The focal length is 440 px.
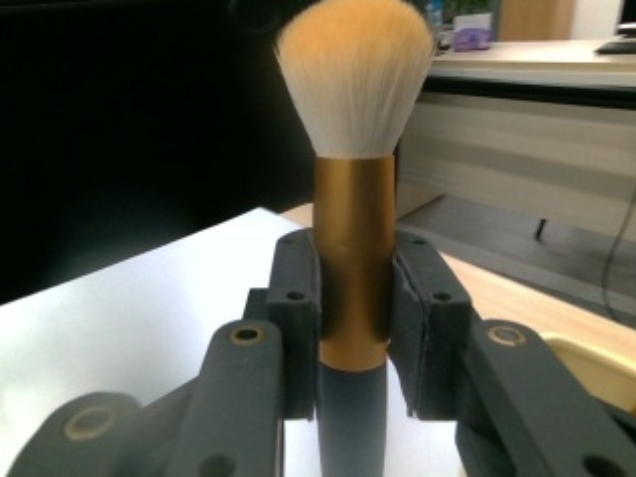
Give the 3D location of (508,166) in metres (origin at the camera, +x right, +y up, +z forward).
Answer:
(0.634, 0.242, 1.464)

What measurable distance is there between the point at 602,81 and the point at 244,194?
1089mm

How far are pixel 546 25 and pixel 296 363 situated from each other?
2434mm

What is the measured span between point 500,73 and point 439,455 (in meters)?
1.079

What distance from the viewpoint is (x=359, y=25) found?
7.4 centimetres

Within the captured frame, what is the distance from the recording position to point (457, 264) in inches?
20.37

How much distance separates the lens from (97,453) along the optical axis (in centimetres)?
5.1

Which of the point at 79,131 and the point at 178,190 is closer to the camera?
the point at 79,131

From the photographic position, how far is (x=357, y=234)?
76 mm

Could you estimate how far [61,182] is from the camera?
116.6 cm

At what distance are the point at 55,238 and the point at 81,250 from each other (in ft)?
0.257

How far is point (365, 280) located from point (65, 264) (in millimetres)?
1374

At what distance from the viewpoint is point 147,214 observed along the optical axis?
53.32 inches

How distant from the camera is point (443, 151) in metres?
1.632

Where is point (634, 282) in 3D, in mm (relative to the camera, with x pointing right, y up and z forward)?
(1057, -148, 1464)

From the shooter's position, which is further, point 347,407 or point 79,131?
point 79,131

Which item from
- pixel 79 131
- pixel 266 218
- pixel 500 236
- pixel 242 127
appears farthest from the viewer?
pixel 500 236

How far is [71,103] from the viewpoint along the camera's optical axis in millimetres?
1127

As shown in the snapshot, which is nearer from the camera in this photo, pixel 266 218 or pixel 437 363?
pixel 437 363

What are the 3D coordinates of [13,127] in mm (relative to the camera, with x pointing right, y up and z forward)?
(-752, 273, 1059)

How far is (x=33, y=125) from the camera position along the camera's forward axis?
1.086 m

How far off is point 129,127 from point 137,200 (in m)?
0.215

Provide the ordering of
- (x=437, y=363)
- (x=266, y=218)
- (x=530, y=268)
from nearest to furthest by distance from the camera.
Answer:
1. (x=437, y=363)
2. (x=266, y=218)
3. (x=530, y=268)
